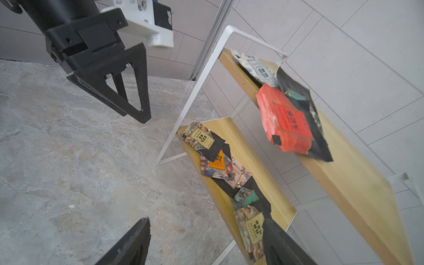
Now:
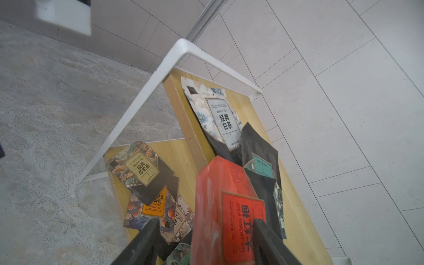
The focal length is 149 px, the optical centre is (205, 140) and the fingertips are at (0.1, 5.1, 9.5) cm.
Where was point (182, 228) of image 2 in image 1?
[241, 179]
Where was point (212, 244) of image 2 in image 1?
[273, 120]
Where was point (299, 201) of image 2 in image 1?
[341, 135]
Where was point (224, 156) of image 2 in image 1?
[268, 86]
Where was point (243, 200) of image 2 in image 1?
[287, 108]
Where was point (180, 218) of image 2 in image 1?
[237, 172]
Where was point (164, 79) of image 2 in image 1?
[219, 55]
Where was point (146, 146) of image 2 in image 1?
[200, 124]
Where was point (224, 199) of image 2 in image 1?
[274, 105]
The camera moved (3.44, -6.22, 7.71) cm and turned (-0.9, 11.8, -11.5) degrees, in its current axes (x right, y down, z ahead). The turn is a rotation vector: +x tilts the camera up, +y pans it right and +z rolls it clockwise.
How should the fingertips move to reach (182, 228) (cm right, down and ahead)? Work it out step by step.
Same point in image 1: (241, 179)
Lens distortion: small
Corrected for the turn = (241, 179) rotated by (0.9, -11.8, 11.5) degrees = (202, 179)
Parallax in y = 179 − 228 = -49 px
Pixels from centre = 179 − 140 = 39 px
Depth = (focal length × move down − pixels from centre × move ahead) / parallax = (149 × (-6.22) − 39 × 7.71) / (-49) = (-926.78 − 300.69) / (-49) = -1227.47 / (-49) = 25.1 cm
Right of the camera ≈ -3.9 cm
Down from the camera ≈ 13.9 cm
From the fingertips = (right, down, depth) − fingertips = (-3.9, 13.9, 25.1) − (0.1, 5.1, 9.5) = (-4.0, 8.8, 15.6) cm
Would the fingertips close on that exact spot? no
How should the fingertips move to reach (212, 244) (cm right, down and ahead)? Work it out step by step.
Same point in image 1: (273, 120)
Lens distortion: small, but non-square pixels can throw off triangulation
Estimated depth ≈ 8.0 cm
Right of the camera ≈ 0.4 cm
Down from the camera ≈ 5.2 cm
From the fingertips = (right, down, depth) − fingertips = (0.4, 5.2, 8.0) − (0.1, 5.1, 9.5) = (0.3, 0.1, -1.5) cm
Would the fingertips close on that exact spot? yes
